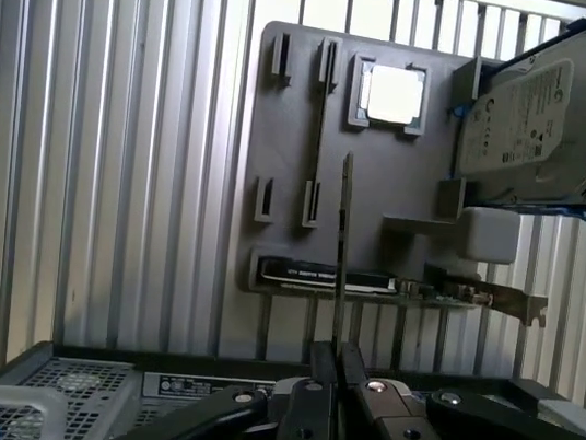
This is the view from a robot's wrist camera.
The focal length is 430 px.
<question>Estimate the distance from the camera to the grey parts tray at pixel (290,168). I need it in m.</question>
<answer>0.35 m or so.</answer>
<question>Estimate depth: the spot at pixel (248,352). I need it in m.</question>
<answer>Looks like 0.36 m.</answer>
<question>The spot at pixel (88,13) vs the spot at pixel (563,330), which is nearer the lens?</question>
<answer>the spot at pixel (88,13)</answer>
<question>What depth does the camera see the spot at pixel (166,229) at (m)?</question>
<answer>About 0.35 m from the camera.</answer>
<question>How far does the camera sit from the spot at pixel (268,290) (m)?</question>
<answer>Roughly 0.32 m from the viewpoint.</answer>
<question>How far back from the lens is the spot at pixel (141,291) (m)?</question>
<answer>Somewhere near 0.35 m.</answer>
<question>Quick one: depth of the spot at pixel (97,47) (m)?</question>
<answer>The camera is 0.34 m from the spot at pixel (97,47).</answer>
